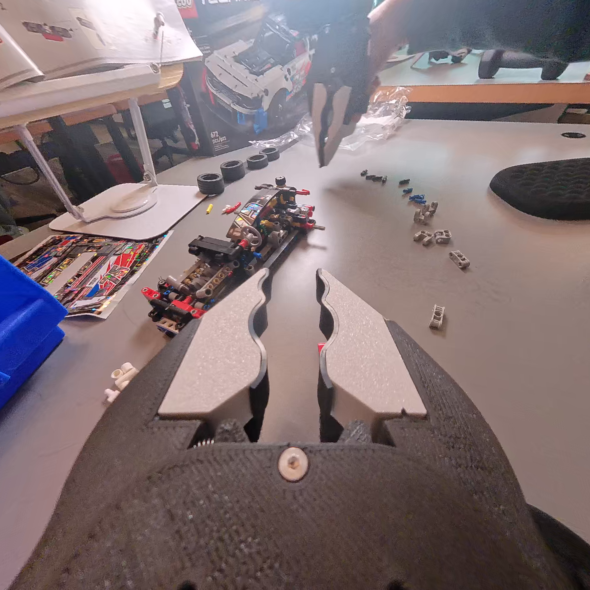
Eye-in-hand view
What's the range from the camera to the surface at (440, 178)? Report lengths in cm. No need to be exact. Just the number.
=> 39
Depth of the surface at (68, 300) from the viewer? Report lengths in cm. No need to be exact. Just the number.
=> 27
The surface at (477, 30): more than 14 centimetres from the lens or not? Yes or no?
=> yes
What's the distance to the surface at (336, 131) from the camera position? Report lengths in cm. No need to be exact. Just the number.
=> 36
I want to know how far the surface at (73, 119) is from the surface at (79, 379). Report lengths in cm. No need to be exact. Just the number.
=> 149
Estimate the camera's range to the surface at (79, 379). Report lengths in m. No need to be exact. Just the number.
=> 0.21
